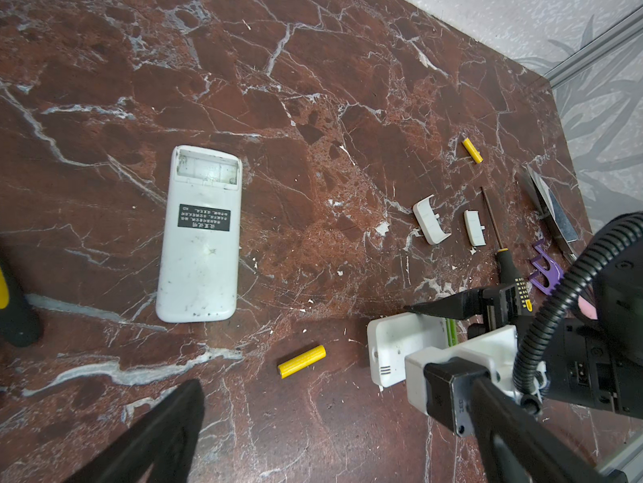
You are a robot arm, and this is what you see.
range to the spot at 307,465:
22.9 centimeters
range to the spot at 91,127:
22.0 centimeters
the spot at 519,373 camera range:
15.0 centimeters
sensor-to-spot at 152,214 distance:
22.5 centimeters
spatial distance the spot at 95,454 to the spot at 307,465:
14.9 centimeters
